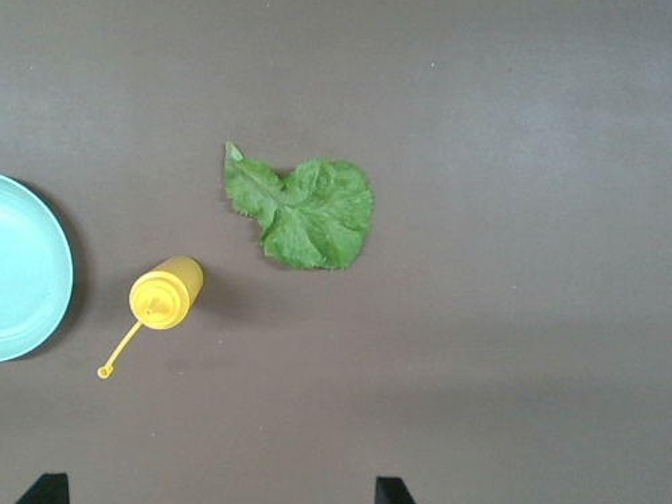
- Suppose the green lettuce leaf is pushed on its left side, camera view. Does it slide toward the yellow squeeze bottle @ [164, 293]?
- no
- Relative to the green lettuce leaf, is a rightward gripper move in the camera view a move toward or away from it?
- toward
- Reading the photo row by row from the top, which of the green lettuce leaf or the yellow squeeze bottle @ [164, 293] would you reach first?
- the green lettuce leaf
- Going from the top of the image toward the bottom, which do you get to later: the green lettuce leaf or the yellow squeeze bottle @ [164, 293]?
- the yellow squeeze bottle
